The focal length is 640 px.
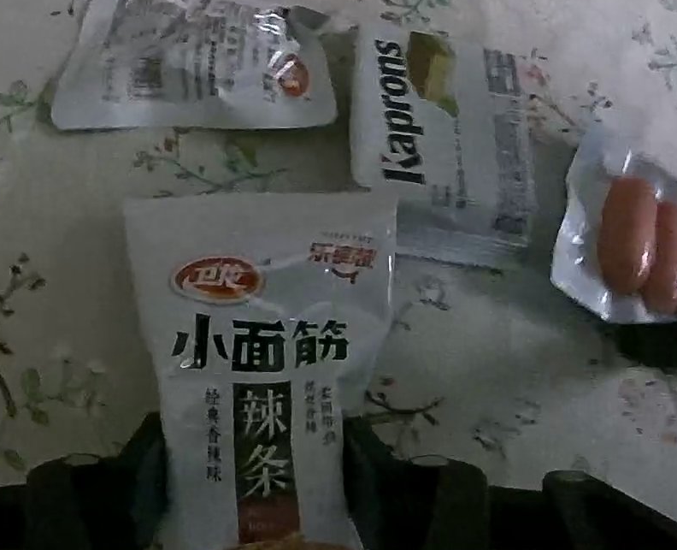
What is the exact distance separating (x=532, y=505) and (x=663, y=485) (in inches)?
5.04

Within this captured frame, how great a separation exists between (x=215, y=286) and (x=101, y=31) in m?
0.110

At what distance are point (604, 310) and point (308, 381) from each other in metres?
0.104

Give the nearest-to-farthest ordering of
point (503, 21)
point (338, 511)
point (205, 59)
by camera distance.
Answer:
point (338, 511)
point (205, 59)
point (503, 21)

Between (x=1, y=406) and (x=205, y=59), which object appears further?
(x=205, y=59)

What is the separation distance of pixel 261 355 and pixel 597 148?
14.4 centimetres

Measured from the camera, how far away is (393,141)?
0.185 meters

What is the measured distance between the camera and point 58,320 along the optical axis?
0.167 meters

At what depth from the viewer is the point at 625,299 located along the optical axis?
0.194 m

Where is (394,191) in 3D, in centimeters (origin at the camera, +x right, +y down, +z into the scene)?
(1.6, -2.4, 18.0)

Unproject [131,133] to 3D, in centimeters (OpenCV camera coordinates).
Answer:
(-6.4, -4.5, 18.9)

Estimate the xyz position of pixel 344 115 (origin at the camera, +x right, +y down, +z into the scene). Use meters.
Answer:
(0.002, -0.052, 0.203)

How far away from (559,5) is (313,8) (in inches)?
4.32

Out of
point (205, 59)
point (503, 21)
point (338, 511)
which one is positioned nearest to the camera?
point (338, 511)

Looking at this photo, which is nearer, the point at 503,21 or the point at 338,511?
the point at 338,511

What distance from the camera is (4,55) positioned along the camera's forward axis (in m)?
0.189

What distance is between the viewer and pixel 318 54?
0.196 m

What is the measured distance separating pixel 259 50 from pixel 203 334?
0.310 feet

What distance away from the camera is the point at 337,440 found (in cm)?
14.6

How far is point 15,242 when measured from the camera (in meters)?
0.171

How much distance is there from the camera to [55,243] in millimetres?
174

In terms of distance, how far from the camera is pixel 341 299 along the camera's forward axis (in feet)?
0.518

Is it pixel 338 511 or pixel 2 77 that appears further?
pixel 2 77
